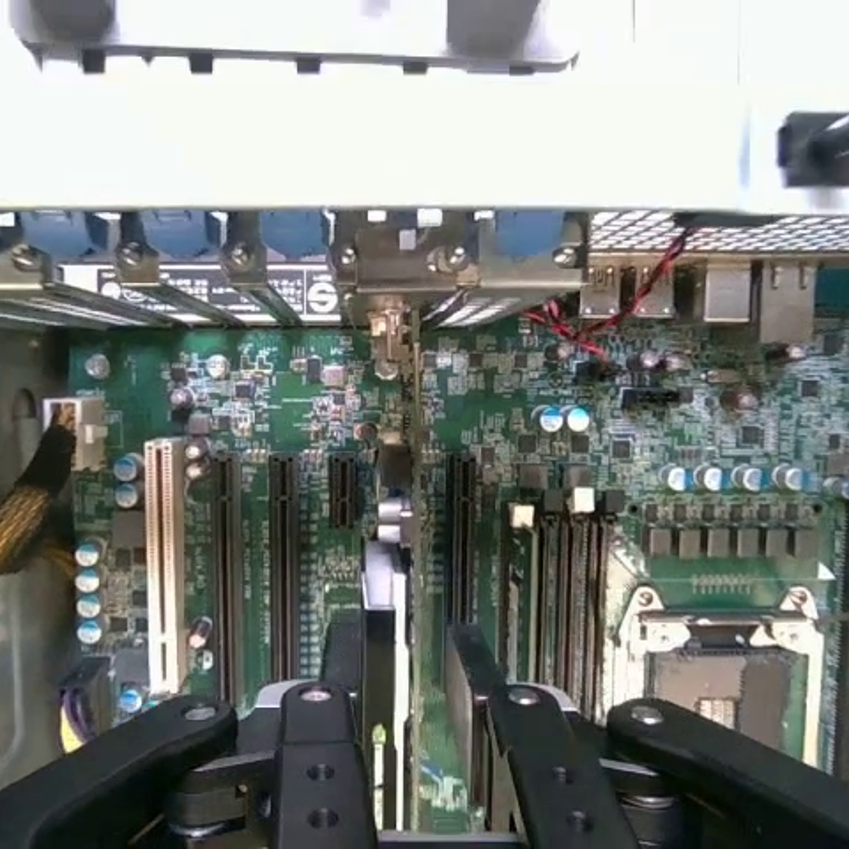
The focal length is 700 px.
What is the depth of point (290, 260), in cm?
13.2
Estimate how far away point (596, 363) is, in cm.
22.8
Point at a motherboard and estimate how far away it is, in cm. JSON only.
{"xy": [630, 508], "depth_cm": 24.5}
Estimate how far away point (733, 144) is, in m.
0.089
